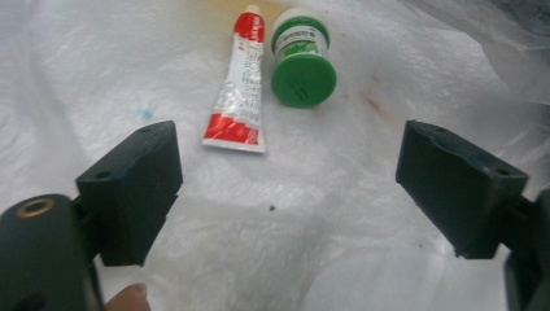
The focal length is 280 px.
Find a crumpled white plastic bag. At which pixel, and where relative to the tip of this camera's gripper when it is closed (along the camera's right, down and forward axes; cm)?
[91,71], offset (-11.7, -4.7, 6.3)

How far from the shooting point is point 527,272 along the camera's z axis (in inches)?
2.38

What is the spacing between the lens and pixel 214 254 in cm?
12.4

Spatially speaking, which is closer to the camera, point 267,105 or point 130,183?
point 130,183

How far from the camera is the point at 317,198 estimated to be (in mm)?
149

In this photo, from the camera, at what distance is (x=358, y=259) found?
0.134 metres

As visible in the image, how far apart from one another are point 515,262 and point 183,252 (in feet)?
0.370

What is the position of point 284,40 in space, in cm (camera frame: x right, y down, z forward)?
(0.6, -7.2, 17.4)

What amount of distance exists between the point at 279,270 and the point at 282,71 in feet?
0.353

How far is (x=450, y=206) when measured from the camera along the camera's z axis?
0.080 metres

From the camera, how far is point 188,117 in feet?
0.540

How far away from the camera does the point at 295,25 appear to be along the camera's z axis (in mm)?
179

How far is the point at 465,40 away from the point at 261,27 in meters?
0.207

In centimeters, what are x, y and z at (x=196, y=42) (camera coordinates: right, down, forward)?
(-5.8, -8.3, 20.5)

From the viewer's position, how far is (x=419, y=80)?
0.225m

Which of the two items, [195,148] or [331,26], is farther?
[331,26]

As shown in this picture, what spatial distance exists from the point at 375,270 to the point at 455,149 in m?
0.077

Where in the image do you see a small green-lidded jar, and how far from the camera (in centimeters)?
(301, 64), 16.0 centimeters

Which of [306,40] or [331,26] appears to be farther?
[331,26]

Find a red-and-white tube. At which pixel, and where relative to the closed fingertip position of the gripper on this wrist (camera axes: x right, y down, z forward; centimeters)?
[239, 91], offset (-2.6, -3.4, 6.0)
